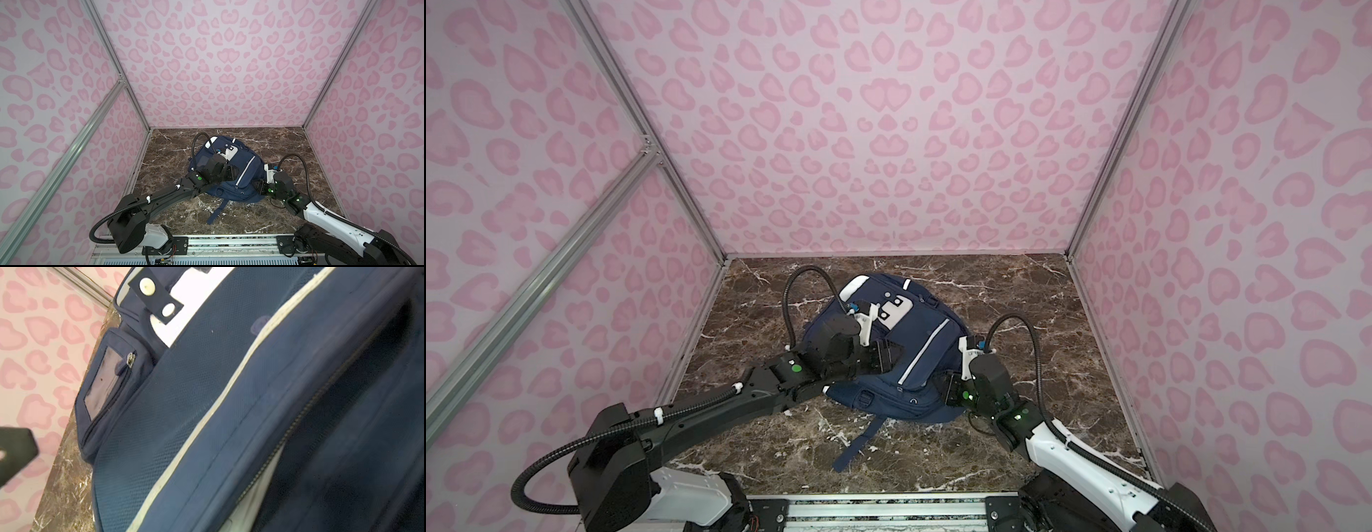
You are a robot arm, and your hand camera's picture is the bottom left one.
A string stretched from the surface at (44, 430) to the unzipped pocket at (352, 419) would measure 30.3 in.
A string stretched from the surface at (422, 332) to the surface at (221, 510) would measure 5.4 in.
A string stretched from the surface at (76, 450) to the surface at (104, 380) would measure 12.2 in.
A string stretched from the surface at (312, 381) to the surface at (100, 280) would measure 32.6 in.
